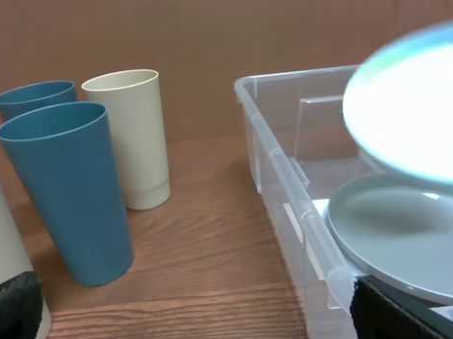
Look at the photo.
Operator: How far is the fingertip position from the container at <308, 157>?
(a) 0.154 m
(b) 0.418 m
(c) 0.093 m
(d) 0.254 m
Robot: b
Operator: how much to nudge the hand left or right for the blue cup at <55, 139>
(a) left 0.105 m
(b) right 0.105 m
Robot: a
